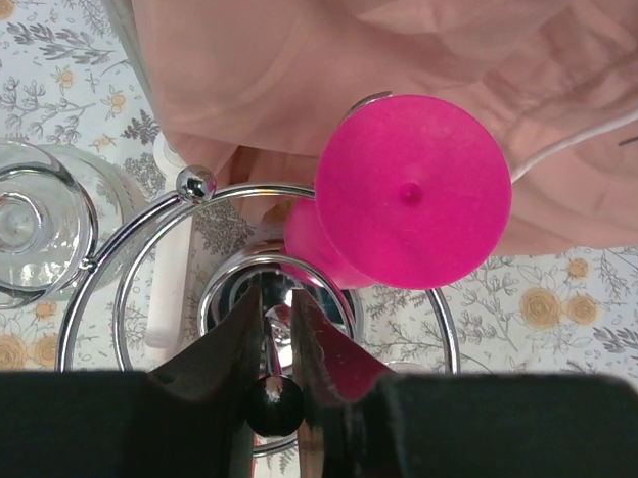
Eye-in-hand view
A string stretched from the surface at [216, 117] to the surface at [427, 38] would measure 10.0 centimeters.
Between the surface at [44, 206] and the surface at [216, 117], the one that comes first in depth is the surface at [44, 206].
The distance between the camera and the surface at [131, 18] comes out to 19.7 centimeters.
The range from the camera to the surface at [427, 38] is 17.8 centimeters.
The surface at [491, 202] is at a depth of 16.9 centimeters.
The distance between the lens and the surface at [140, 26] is 16.5 centimeters.
